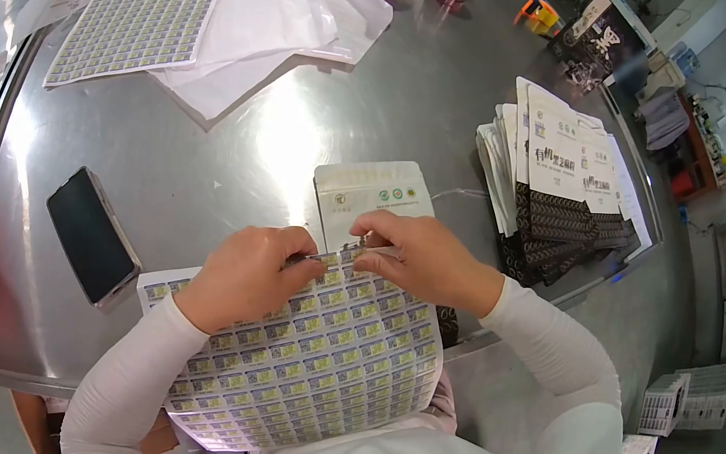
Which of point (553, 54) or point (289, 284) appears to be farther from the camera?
point (553, 54)

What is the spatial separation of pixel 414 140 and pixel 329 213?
16.6cm

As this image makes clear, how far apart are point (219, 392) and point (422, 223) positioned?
24.2cm

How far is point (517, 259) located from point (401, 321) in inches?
7.85

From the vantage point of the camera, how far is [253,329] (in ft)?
0.89

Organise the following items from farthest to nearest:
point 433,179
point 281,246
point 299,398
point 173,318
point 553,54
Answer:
1. point 553,54
2. point 433,179
3. point 299,398
4. point 281,246
5. point 173,318

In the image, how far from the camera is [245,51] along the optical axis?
0.37 meters

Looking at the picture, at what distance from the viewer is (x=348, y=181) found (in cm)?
36.0

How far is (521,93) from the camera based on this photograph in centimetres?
37.8

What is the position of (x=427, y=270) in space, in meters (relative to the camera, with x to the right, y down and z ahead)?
(0.053, 0.035, 0.253)

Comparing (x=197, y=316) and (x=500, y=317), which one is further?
(x=500, y=317)

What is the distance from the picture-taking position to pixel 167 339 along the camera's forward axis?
186 millimetres

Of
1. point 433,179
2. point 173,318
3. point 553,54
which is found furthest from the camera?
point 553,54

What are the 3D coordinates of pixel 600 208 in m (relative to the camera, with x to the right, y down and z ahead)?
(0.440, -0.033, 0.456)

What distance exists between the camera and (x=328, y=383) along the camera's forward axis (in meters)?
0.28

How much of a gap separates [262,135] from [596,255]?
569mm

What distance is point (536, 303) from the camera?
0.25m

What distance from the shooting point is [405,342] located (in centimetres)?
30.5

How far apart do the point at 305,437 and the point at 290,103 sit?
41.2cm

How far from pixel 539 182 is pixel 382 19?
0.37 meters

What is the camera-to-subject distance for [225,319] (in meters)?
0.20

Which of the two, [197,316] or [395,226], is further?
[395,226]

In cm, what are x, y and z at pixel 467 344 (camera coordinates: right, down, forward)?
(12.6, 13.6, 34.0)
